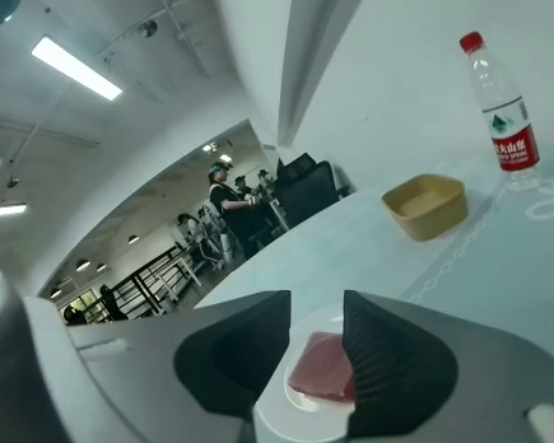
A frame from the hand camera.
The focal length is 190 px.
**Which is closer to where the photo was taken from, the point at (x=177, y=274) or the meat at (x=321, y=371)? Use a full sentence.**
Checking the point at (x=177, y=274) against the meat at (x=321, y=371), the one with less depth is the meat at (x=321, y=371).

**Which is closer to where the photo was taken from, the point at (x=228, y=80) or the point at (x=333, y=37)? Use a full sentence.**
Checking the point at (x=228, y=80) against the point at (x=333, y=37), the one with less depth is the point at (x=333, y=37).

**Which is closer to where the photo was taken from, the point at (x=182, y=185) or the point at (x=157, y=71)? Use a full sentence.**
Checking the point at (x=182, y=185) against the point at (x=157, y=71), the one with less depth is the point at (x=157, y=71).

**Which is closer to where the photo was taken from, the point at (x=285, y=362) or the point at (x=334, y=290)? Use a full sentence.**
Checking the point at (x=285, y=362) against the point at (x=334, y=290), the one with less depth is the point at (x=285, y=362).

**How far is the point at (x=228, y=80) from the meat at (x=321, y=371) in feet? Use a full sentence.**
A straight line from the point at (x=228, y=80) to the meat at (x=321, y=371) would be 12.1 ft long.

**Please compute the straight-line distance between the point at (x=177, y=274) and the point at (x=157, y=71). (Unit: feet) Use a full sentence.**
The distance of the point at (x=177, y=274) from the point at (x=157, y=71) is about 13.6 ft.

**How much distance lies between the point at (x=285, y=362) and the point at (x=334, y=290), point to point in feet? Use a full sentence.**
The 3D distance between the point at (x=285, y=362) and the point at (x=334, y=290) comes to 0.4 ft.

